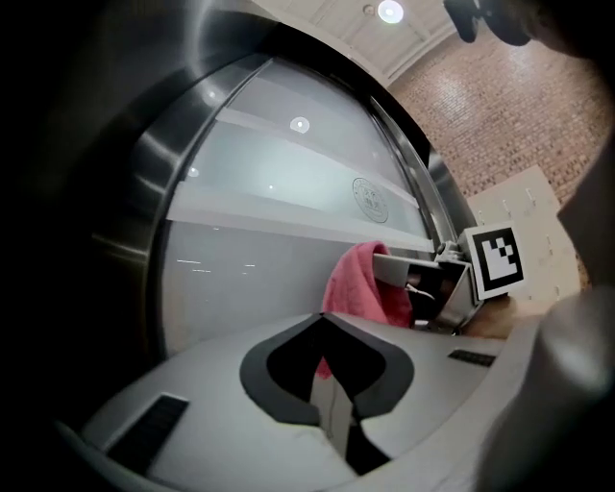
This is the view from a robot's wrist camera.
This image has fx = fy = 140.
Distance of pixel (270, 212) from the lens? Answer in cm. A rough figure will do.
That's 18 centimetres.
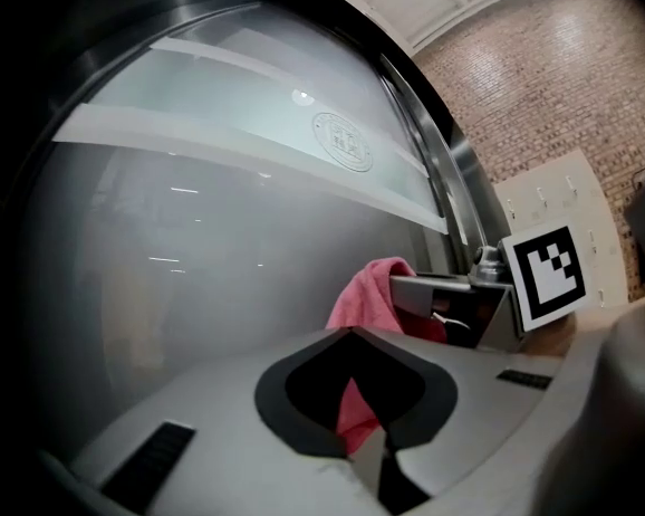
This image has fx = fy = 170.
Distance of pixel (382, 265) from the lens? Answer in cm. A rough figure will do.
That's 15 centimetres.
